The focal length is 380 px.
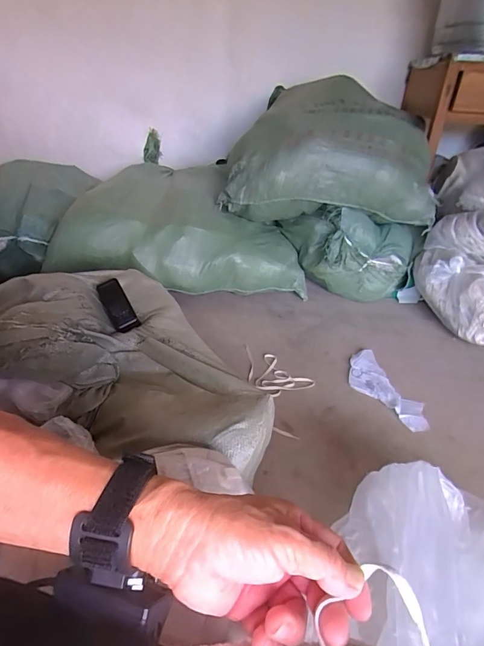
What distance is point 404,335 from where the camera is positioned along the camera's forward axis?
1309 millimetres

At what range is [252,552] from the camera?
0.206 m

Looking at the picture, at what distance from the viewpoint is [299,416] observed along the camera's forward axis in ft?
3.076

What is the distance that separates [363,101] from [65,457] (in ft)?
4.980

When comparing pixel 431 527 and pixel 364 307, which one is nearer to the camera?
pixel 431 527

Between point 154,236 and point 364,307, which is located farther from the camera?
point 364,307

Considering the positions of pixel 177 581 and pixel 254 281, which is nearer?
pixel 177 581

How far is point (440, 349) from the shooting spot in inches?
48.68

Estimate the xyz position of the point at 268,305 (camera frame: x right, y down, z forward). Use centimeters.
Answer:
(9.8, -6.6, 141.8)

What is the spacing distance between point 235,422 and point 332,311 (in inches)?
34.31

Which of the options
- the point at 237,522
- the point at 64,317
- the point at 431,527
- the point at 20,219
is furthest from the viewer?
the point at 20,219

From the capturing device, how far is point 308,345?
1216 millimetres

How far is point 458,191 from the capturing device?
1.457 m

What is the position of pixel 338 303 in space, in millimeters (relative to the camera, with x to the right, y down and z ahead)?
(369, -75, 1461)

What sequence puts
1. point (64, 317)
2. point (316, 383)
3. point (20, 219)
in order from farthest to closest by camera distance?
point (20, 219) → point (316, 383) → point (64, 317)

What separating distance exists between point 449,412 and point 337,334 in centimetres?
42.3

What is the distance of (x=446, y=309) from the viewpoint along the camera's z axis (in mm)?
1270

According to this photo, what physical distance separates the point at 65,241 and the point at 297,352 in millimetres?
892

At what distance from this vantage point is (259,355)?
1.142m

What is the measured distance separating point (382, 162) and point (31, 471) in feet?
4.293

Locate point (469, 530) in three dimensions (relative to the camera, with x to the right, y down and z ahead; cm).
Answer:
(37.4, 34.2, 62.6)

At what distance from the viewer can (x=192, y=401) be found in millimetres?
722

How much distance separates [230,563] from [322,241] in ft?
4.112
